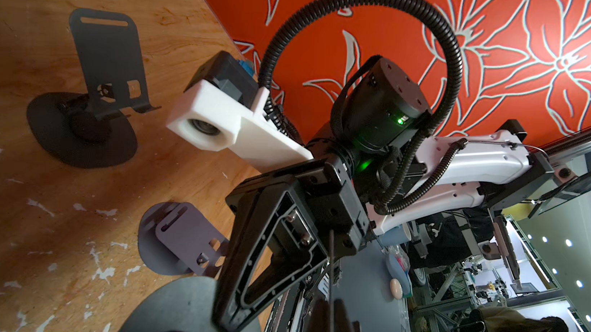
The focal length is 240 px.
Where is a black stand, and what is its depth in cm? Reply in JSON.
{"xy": [81, 129], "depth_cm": 24.6}
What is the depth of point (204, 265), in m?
0.292
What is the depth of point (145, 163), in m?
0.294
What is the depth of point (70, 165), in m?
0.233
